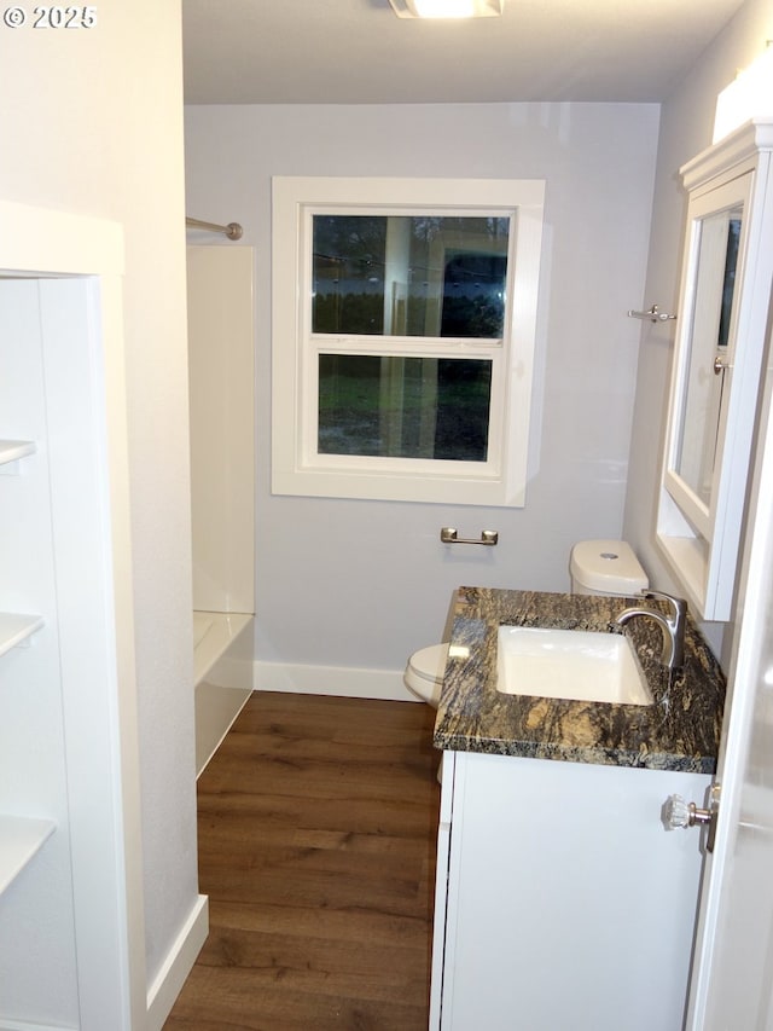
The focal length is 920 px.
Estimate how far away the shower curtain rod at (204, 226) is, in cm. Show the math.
Endpoints: (185, 225), (243, 232)
True size ≈ 21.6 cm
Size in the image = √((243 − 185)² + (232 − 225)²) = 58 px
Distance from the camera = focal length × true size ÷ size in the image = 920 × 21.6 ÷ 58 = 342.6 cm
